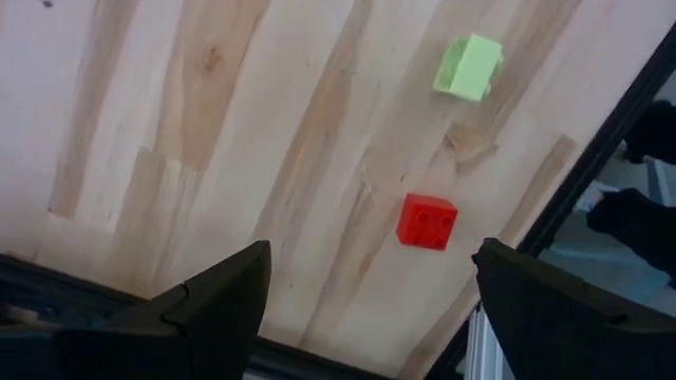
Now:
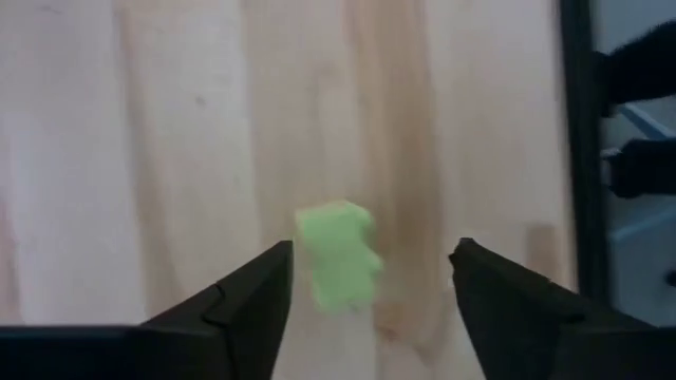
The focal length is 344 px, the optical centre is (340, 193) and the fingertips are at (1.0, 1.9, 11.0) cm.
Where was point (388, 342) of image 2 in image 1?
[445, 149]
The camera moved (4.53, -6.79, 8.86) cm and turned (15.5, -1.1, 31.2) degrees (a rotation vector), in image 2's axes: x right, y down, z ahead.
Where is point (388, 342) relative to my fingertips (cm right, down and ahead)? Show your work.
In image 1: (445, 149)
Lens distortion: small
Corrected for the turn = (445, 149) rotated by (-15.5, 1.1, -31.2) degrees = (437, 189)
Parallax in y = 189 − 342 = -153 px
Pixels from centre = 189 − 193 = -4 px
Depth = (focal length × move down − pixels from centre × move ahead) ÷ parallax = (344 × (-6.79) − (-4) × 8.86) ÷ (-153) = (-2335.76 − (-35.44)) ÷ (-153) = -2300.32 ÷ (-153) = 15.0 cm
Right of the camera = (x − centre x) × depth ÷ focal length = (388 − 340) × 15.0 ÷ 344 = 2.1 cm
Down from the camera = (y − centre y) × depth ÷ focal length = (342 − 193) × 15.0 ÷ 344 = 6.5 cm
Offset = (right, down, depth) − fingertips = (2.1, 6.5, 15.0) − (1.0, 1.9, 11.0) = (1.1, 4.6, 4.0) cm
Between the fingers? no
